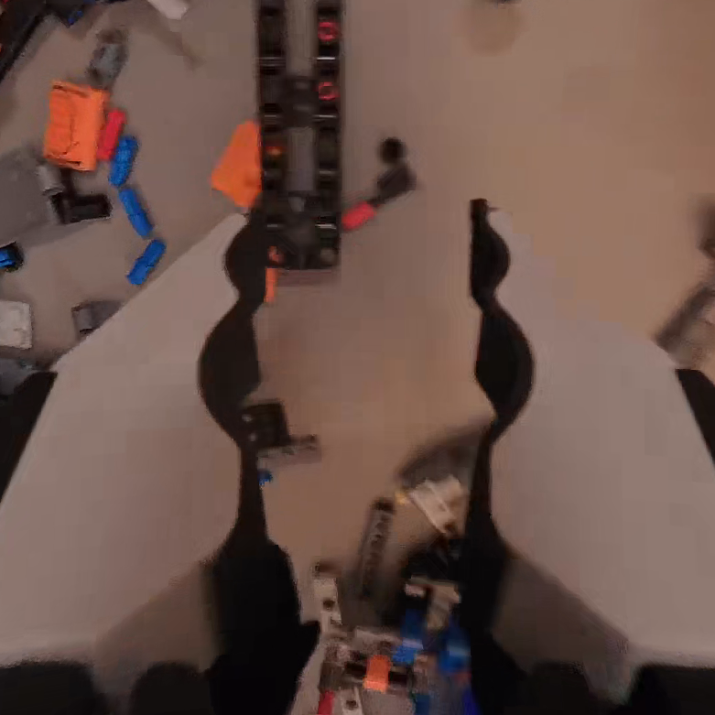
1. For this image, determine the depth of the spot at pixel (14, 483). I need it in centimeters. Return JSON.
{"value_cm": 7.9}
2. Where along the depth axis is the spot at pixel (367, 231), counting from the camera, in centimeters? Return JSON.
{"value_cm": 23.3}
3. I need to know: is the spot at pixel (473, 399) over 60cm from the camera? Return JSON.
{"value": false}
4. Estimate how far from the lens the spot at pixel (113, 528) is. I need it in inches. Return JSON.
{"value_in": 2.9}
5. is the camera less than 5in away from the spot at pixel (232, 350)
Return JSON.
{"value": true}
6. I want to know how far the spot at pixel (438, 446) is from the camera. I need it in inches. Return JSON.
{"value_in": 10.4}
